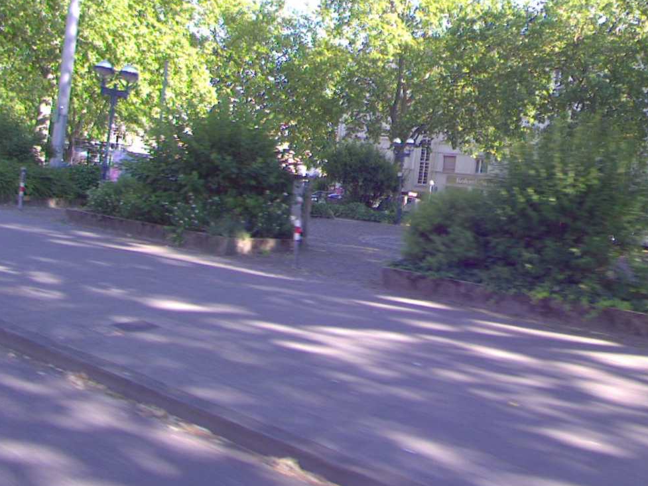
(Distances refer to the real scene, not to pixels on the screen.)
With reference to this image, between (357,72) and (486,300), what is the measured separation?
36.5 m

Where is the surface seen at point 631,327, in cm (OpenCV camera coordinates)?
(359, 96, 724)

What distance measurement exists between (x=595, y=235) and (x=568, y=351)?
73.5 inches

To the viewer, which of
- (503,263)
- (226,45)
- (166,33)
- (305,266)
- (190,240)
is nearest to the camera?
(503,263)

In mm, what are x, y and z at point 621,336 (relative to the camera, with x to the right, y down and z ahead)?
(3506, 1079, 7329)

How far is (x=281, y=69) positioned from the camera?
182 feet

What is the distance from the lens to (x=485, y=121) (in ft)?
153

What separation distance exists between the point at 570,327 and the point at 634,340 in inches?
30.3

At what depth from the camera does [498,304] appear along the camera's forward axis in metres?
8.33

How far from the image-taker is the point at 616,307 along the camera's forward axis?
744cm

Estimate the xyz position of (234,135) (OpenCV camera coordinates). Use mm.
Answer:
(-1597, -1900, 12383)

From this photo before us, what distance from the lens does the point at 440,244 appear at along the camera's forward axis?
30.5 ft

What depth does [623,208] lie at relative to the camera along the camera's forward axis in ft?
24.8

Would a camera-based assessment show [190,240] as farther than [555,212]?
Yes

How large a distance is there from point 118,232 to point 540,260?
338 inches

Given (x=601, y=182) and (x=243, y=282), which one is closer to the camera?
(x=601, y=182)

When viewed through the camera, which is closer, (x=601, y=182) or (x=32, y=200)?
(x=601, y=182)

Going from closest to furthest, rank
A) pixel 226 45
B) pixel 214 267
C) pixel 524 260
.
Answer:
1. pixel 524 260
2. pixel 214 267
3. pixel 226 45

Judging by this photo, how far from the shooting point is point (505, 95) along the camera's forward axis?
36998 millimetres

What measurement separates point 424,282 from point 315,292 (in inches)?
59.2

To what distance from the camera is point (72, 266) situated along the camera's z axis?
941 cm

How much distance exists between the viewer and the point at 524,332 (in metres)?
7.30

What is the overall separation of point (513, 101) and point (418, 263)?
26391 mm
